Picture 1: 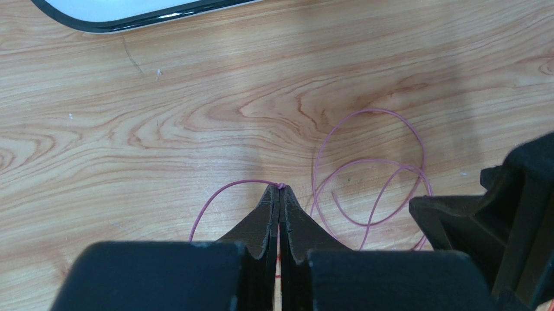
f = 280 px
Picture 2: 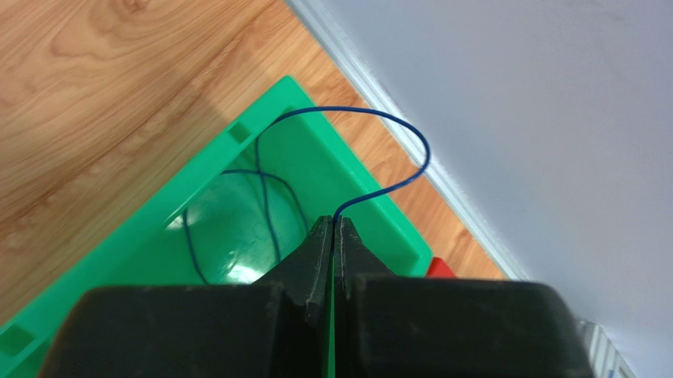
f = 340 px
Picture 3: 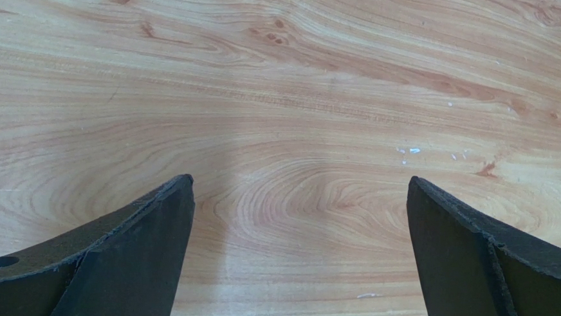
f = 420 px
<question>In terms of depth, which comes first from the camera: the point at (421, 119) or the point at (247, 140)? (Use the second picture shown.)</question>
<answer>the point at (247, 140)</answer>
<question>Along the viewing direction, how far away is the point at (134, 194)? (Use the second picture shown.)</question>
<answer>around 7.0 in</answer>
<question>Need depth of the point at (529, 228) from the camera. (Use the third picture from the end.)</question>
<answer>around 2.9 in</answer>
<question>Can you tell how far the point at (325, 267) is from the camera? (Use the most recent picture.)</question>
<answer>around 9.6 in</answer>
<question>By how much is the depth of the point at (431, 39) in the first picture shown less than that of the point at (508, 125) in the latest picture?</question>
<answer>5.9 in</answer>
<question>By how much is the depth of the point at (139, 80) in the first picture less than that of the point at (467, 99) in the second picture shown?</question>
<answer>4.6 in</answer>
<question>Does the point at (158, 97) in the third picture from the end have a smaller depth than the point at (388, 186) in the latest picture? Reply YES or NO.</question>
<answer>YES</answer>
